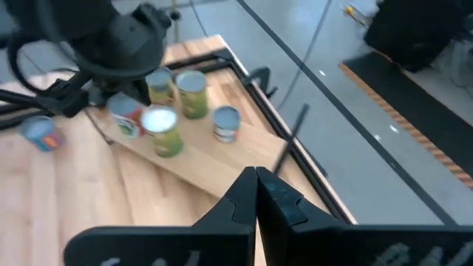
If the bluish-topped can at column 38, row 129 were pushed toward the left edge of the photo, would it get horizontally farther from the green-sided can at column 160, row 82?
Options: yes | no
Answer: yes
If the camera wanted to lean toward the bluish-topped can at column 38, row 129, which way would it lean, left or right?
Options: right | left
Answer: left
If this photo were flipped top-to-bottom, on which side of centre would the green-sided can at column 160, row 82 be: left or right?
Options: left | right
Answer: left
